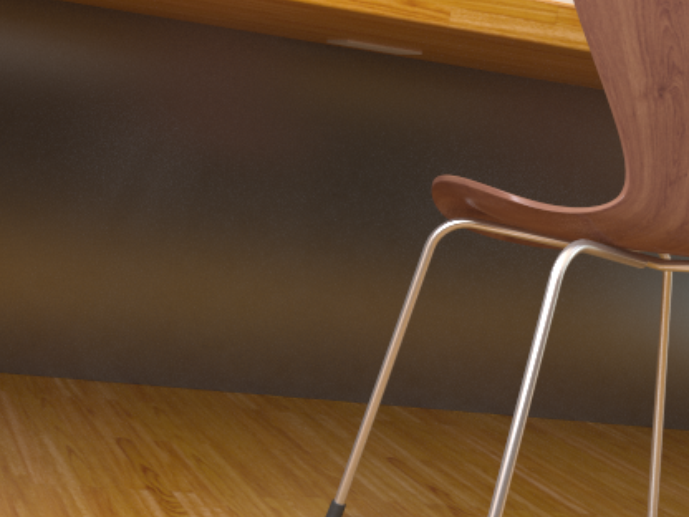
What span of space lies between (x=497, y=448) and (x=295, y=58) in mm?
663

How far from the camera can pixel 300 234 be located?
230 cm

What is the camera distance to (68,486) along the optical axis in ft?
5.37

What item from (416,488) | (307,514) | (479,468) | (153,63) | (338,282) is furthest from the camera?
(338,282)

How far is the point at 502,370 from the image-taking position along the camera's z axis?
2452 mm

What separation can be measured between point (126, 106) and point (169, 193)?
147mm

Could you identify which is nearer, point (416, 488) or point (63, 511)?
point (63, 511)

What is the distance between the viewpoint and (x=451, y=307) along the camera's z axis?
2.41 m

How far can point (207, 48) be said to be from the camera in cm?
222

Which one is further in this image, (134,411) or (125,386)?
(125,386)

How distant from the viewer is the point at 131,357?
2243 mm

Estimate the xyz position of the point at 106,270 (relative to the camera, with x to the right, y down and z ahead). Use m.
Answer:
(-0.36, 0.02, 2.21)

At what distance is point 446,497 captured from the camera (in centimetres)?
185

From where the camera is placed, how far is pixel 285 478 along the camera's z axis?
1822 millimetres

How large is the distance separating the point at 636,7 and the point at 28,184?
1123 millimetres

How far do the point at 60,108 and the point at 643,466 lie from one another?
1.01 meters

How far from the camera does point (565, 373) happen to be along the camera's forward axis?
2.49m

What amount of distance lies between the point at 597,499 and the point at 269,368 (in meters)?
0.59

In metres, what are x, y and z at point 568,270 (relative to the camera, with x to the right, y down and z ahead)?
(0.37, 0.02, 2.47)

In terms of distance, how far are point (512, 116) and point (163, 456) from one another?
0.89 metres

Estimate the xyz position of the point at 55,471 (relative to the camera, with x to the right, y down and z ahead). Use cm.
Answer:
(-33, 24, 169)

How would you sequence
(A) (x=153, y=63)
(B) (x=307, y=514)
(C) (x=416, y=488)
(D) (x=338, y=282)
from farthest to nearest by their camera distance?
(D) (x=338, y=282) → (A) (x=153, y=63) → (C) (x=416, y=488) → (B) (x=307, y=514)

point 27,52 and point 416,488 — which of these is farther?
point 27,52
